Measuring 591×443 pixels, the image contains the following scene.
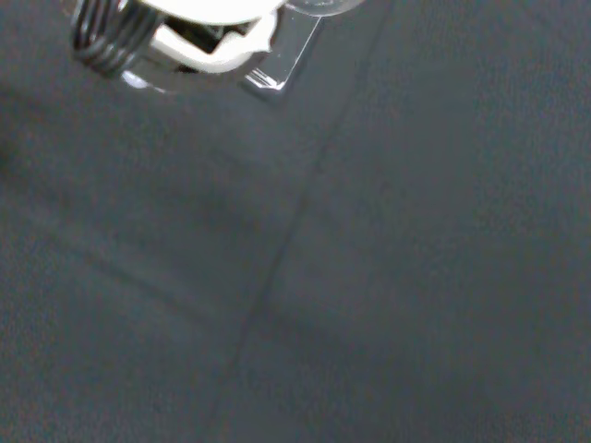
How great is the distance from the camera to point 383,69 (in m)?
0.442

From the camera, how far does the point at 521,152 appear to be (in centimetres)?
48.6

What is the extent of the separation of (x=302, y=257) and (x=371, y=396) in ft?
0.320

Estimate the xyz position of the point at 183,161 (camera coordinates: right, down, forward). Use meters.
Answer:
(-0.070, -0.037, 0.345)

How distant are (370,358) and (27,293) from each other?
8.10 inches

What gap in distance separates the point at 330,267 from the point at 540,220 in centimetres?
21.0

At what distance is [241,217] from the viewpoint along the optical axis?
352 millimetres

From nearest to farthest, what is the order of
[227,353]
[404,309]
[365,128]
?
[227,353] → [404,309] → [365,128]

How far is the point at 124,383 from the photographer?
0.973ft

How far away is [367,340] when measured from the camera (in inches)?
14.48

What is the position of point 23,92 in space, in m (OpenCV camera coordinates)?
(-0.151, -0.072, 0.314)

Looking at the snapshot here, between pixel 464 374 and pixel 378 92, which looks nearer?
pixel 464 374

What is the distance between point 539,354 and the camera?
0.430 metres

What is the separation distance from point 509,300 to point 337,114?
192 millimetres

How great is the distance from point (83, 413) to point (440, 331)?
0.773ft

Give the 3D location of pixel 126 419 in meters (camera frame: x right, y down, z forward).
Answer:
(-0.088, 0.101, 0.292)

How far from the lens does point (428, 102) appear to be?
0.454 metres

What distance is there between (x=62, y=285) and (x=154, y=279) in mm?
47

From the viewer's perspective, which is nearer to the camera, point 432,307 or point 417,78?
point 432,307

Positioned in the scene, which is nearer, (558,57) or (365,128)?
(365,128)

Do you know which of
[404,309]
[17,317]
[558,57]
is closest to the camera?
[17,317]

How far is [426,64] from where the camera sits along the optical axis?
0.464m

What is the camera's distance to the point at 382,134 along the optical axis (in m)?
0.423
